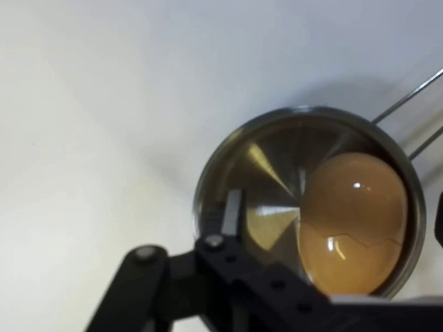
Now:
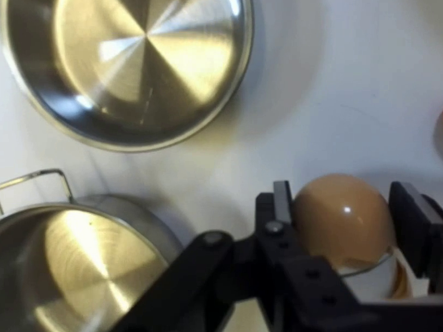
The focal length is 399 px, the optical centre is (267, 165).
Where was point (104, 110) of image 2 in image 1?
hidden
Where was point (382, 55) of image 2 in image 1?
out of view
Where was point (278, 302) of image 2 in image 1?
on the gripper
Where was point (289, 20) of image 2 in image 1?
[437, 169]
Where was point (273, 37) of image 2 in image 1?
[427, 187]
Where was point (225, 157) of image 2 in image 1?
hidden
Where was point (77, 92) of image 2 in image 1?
hidden
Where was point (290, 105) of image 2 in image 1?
out of view
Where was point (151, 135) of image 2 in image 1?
hidden
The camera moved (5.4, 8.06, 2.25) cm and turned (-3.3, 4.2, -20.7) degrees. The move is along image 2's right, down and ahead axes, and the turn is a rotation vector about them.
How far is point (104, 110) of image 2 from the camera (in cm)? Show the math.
In image 1: hidden, so can't triangulate
Depth ≈ 18.2 cm
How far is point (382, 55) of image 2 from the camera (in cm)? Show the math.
In image 1: out of view, so can't triangulate
Depth ≈ 17.4 cm
